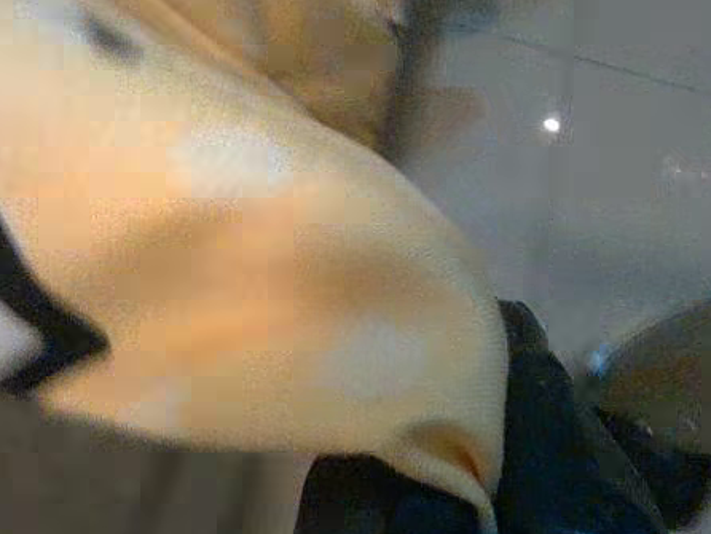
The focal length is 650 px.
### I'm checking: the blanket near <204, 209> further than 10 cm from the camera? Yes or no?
No

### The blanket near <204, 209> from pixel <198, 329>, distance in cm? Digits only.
1.2

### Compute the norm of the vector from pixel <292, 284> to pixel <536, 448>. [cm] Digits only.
2.8

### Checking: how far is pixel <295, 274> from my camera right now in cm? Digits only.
6.3

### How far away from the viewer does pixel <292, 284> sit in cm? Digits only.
6.4

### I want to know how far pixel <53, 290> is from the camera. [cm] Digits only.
6.4

